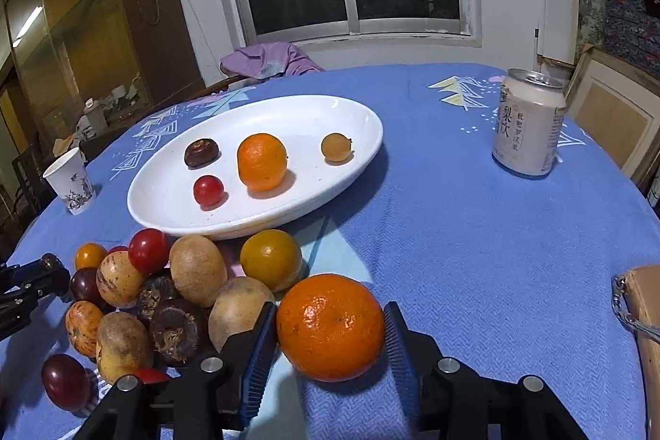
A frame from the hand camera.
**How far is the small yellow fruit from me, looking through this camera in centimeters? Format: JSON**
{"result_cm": 25}

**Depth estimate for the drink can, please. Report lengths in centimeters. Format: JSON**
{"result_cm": 19}

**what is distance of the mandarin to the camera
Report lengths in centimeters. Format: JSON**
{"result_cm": 10}

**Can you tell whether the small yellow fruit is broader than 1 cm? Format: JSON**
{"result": true}

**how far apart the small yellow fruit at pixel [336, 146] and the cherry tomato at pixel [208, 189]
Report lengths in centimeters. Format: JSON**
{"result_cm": 11}

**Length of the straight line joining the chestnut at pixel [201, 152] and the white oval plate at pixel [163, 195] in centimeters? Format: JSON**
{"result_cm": 6}

